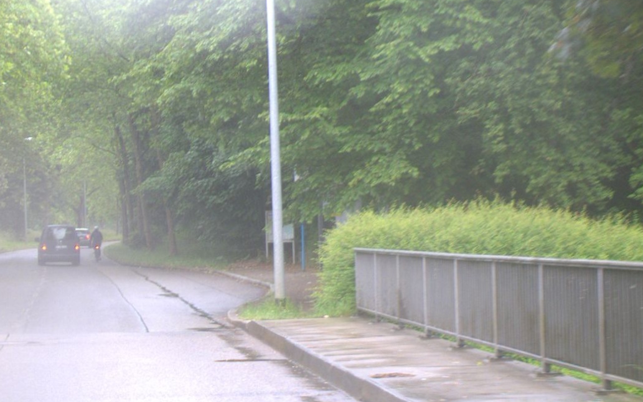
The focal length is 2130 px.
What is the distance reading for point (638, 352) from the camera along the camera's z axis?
15.9m

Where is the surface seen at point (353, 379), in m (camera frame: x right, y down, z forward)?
(0.31, 1.73, 20.85)

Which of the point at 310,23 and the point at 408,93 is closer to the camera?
the point at 408,93

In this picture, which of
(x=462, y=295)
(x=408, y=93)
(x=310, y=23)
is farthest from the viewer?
(x=310, y=23)

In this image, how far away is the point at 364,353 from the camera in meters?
22.3

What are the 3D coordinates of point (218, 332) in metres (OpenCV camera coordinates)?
(-1.49, 1.90, 30.81)

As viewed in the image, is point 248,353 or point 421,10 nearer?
point 248,353

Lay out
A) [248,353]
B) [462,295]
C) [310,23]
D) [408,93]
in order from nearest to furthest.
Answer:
[462,295] → [248,353] → [408,93] → [310,23]

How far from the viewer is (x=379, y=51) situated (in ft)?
126

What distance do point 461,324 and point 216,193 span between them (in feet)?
184

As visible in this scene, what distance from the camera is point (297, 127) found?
34558mm

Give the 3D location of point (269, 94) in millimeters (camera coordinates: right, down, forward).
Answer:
(-945, -1918, 38783)

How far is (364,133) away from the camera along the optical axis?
38.3 meters

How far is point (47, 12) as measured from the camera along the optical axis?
5881cm

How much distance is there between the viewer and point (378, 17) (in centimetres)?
3869

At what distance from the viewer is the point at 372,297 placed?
1248 inches

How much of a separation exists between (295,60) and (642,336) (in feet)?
80.8

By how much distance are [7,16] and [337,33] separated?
49.4 feet

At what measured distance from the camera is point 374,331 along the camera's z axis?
2600cm

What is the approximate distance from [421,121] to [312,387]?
16892 millimetres

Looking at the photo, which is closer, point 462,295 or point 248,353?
point 462,295

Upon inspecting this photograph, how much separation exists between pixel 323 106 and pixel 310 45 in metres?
2.31

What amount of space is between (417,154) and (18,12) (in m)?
18.1
